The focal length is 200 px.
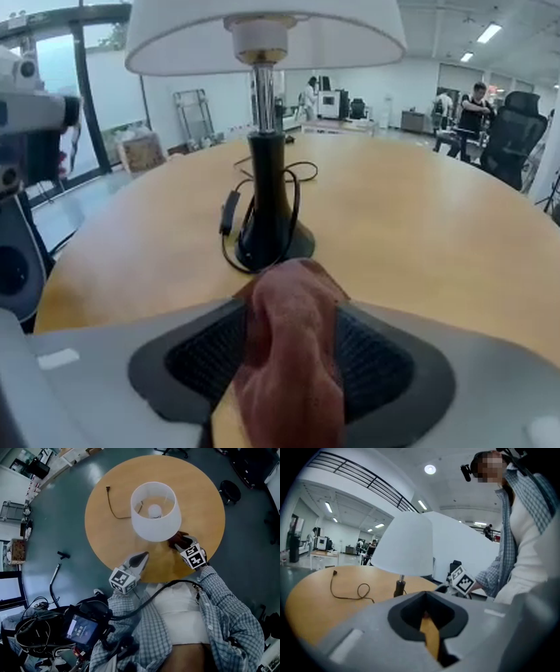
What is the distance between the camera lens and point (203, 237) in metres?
0.264

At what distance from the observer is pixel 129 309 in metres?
0.176

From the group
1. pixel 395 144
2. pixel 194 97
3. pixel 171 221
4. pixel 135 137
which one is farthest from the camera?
pixel 194 97

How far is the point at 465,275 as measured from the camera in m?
0.176

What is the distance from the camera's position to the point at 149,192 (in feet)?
1.272

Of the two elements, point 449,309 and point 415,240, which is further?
point 415,240

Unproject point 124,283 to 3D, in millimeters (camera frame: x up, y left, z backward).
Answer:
(-72, 180, -202)

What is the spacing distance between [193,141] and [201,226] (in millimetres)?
3549

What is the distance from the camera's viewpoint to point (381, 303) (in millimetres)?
172

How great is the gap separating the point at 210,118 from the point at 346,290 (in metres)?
4.114

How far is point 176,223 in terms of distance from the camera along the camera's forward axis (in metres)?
0.294

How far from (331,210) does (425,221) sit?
146 millimetres

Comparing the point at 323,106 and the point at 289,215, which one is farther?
the point at 323,106

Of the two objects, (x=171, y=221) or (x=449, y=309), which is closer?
(x=449, y=309)

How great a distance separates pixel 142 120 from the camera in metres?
2.814

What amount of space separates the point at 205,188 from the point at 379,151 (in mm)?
507

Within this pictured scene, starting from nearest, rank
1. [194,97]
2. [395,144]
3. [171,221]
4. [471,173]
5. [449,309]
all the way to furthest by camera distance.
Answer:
[449,309]
[171,221]
[471,173]
[395,144]
[194,97]

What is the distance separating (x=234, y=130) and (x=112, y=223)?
4.100 meters

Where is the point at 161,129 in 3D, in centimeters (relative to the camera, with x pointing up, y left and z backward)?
(155.8, 204.2, -296.0)

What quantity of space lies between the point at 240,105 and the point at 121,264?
4526mm

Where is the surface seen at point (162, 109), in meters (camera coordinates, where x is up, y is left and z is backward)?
(1.872, 2.004, -2.831)

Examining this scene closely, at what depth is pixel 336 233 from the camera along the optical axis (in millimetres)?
257

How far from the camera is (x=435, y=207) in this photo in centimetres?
28.9
